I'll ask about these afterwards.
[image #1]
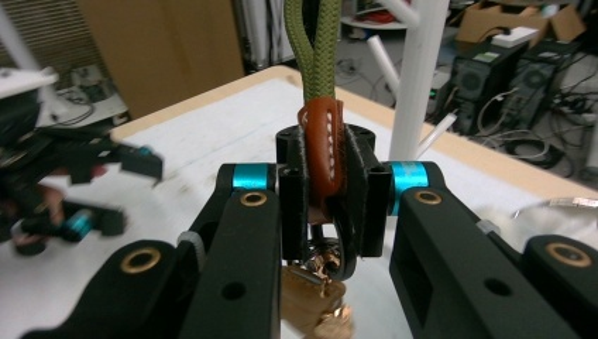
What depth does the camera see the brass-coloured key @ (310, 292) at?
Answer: The brass-coloured key @ (310, 292) appears at a camera distance of 10.5 centimeters.
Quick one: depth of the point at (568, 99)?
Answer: Relative to the camera, the point at (568, 99) sits at a depth of 147.7 centimeters.
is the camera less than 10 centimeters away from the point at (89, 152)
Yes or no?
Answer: No.
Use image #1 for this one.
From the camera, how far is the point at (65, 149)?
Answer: The estimated depth of the point at (65, 149) from the camera is 25.1 centimeters.
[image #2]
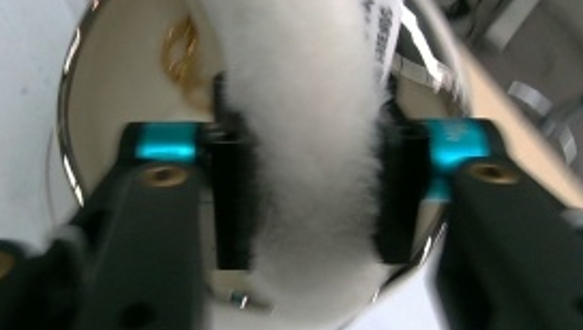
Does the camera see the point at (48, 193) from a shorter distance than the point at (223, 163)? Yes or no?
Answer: No.
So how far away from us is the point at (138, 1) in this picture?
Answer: The point at (138, 1) lies at roughly 15.3 centimeters from the camera.
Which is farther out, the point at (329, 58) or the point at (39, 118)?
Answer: When the point at (329, 58) and the point at (39, 118) are compared by camera distance, the farther is the point at (39, 118).
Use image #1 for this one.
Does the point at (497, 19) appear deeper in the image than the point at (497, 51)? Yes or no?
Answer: Yes.
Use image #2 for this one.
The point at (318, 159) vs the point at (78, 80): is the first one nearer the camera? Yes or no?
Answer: Yes.
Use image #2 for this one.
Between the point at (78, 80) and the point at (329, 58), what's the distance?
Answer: The actual distance between the point at (78, 80) and the point at (329, 58) is close to 8.7 centimeters.
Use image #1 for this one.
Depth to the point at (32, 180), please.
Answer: The photo places the point at (32, 180) at a depth of 23.4 centimeters.
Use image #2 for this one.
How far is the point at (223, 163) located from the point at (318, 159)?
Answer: The point at (223, 163) and the point at (318, 159) sit about 1.9 centimeters from each other.
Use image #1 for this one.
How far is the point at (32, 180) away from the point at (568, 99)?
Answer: The vector from the point at (32, 180) to the point at (568, 99) has a length of 198.6 centimeters.
